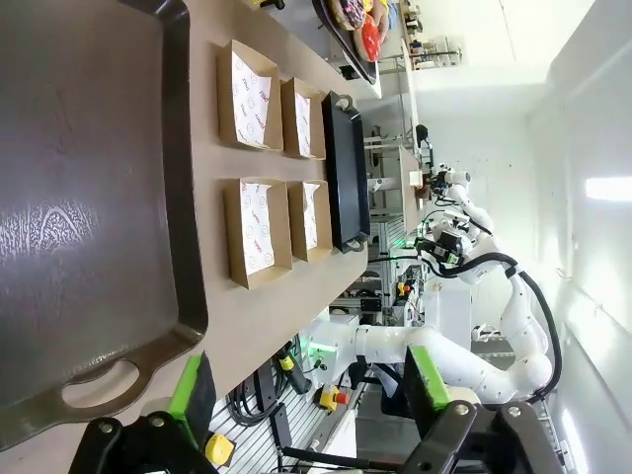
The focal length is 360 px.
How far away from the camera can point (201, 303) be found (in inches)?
14.47

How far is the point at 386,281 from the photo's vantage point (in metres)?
2.472

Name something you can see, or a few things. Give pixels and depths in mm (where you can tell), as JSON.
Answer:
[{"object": "brown tray", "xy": [80, 197], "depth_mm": 252}, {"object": "red donut", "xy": [370, 38]}]

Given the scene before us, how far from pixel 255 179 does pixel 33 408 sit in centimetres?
39.7

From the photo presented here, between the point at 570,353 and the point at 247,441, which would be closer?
the point at 247,441

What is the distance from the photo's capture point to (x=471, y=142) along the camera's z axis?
13.129ft

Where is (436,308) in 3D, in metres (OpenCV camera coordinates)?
(0.958, 0.528, 2.678)

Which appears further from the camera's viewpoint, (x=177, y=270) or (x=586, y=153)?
(x=586, y=153)

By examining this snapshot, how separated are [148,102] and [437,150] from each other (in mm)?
4364

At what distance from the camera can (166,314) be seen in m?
0.345

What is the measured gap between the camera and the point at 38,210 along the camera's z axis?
21.3 centimetres

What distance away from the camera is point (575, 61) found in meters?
2.380

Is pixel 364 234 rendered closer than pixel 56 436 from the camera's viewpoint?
No

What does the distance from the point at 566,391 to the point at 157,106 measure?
13.171ft

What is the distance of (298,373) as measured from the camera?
0.889 metres

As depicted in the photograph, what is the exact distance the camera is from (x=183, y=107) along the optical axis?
341 mm

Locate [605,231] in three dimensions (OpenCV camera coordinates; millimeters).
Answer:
(2408, -83, 2263)

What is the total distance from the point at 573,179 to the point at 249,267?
350.7 cm
